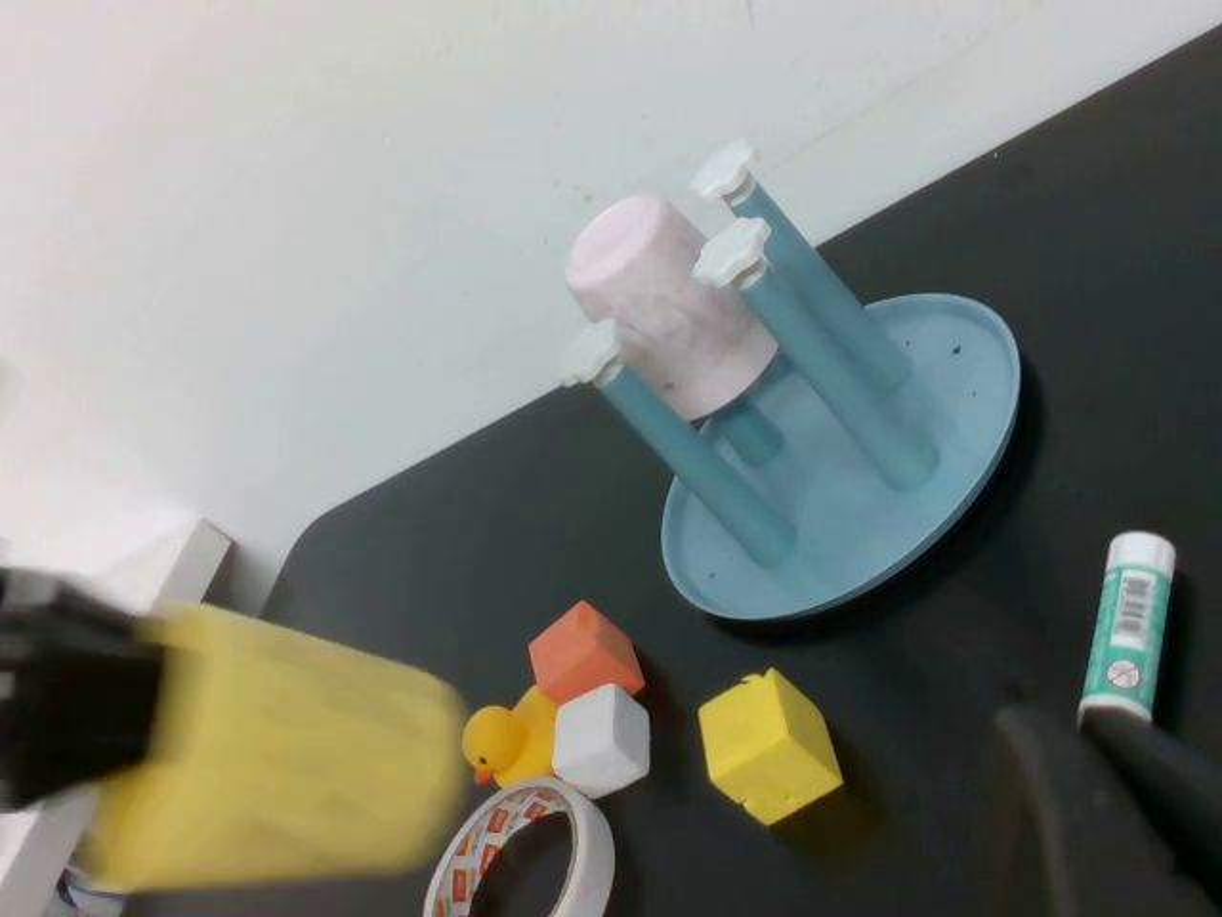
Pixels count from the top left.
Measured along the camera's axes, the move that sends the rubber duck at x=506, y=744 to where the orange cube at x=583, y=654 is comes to 3.5 centimetres to the right, 4.3 centimetres up and 1.4 centimetres back.
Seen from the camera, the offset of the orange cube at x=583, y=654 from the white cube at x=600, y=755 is 0.7 centimetres to the left, 3.7 centimetres up and 2.9 centimetres forward.
